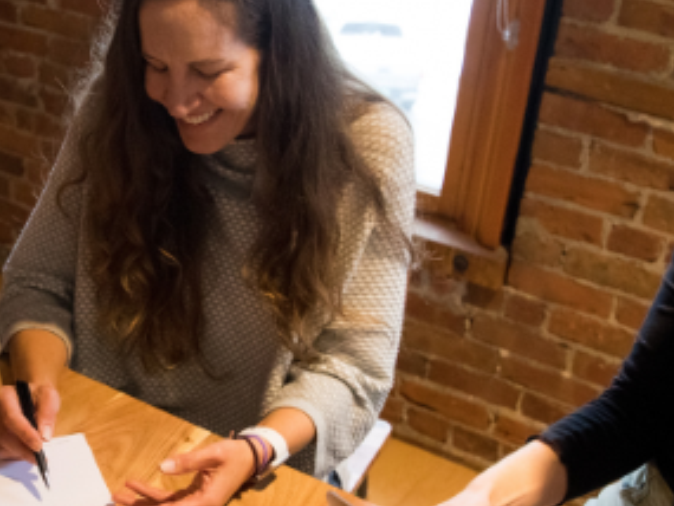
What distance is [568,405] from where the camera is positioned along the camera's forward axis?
2498 mm

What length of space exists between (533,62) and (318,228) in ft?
3.08

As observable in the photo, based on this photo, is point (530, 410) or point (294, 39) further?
point (530, 410)

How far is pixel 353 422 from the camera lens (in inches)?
62.8

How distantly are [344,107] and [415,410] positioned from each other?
1.28m

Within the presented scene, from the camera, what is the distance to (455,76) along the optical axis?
2569mm

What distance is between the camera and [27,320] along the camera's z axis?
1.59m

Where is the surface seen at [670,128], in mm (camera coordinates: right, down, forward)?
(658, -245, 2217)

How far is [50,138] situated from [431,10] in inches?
45.4

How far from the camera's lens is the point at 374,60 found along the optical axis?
2680 mm

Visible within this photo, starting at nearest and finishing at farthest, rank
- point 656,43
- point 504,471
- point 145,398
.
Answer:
point 504,471 → point 145,398 → point 656,43

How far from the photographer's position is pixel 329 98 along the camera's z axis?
1.58 m

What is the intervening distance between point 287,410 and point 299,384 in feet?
0.23

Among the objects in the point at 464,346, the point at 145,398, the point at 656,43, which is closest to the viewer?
the point at 145,398

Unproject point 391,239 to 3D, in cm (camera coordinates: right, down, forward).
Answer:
(8, -2, 164)

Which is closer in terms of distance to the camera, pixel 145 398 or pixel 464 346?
pixel 145 398

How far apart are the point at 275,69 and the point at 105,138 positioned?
28cm

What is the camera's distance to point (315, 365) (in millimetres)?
1615

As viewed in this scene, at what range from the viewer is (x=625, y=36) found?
221cm

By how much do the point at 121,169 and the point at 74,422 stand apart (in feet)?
1.29

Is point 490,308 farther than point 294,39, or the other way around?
point 490,308

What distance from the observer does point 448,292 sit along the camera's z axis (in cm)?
258

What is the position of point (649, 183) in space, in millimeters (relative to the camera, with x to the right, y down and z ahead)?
(633, -141, 2269)
